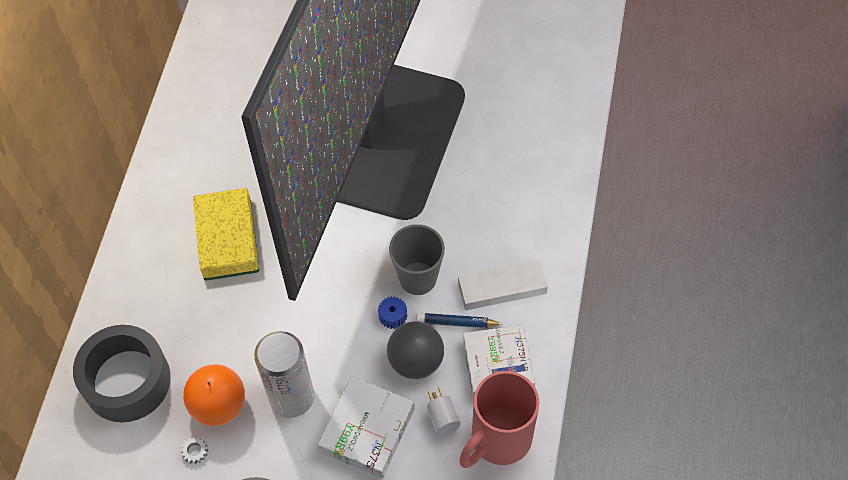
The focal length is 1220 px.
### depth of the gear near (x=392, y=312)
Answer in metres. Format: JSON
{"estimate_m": 1.45}

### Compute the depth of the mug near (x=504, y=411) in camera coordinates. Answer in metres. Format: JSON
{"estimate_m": 1.41}

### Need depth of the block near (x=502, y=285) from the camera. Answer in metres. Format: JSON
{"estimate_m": 1.47}

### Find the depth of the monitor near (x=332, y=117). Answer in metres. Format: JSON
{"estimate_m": 1.31}

